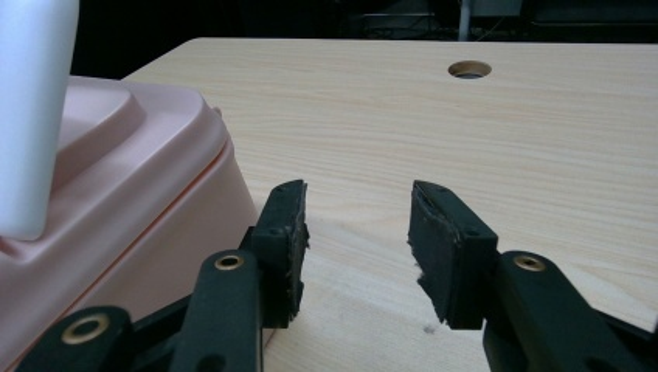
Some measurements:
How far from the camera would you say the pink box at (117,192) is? The depth is 10.4 cm.
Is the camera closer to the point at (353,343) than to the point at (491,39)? yes
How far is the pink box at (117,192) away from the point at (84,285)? About 2.8 cm, straight-line.
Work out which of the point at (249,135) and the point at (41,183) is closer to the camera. Should be the point at (41,183).
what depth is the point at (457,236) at 7.3 cm, roughly.
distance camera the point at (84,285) Its depth is about 9.7 cm.
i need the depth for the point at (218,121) 13.6 cm from the camera.
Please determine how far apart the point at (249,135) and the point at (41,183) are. I'd say 29.4 cm.
